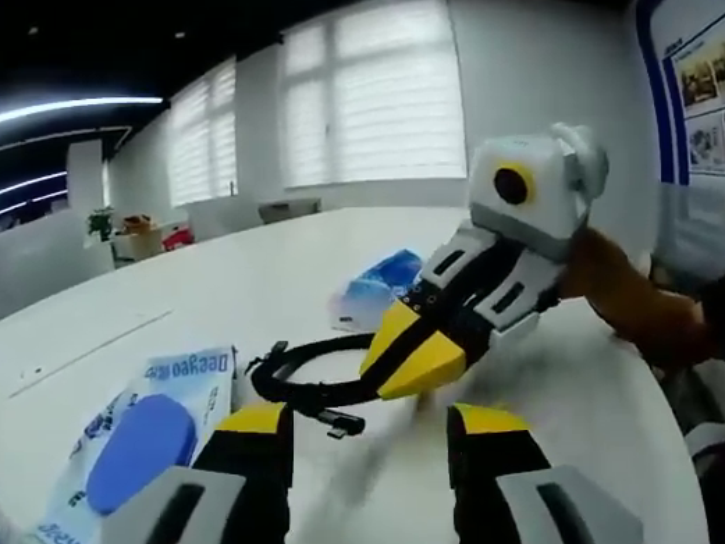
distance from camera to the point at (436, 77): 189 cm
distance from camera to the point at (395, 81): 203 cm
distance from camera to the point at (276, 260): 60 cm
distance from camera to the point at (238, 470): 6 cm
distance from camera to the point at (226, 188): 307 cm
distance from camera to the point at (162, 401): 16 cm
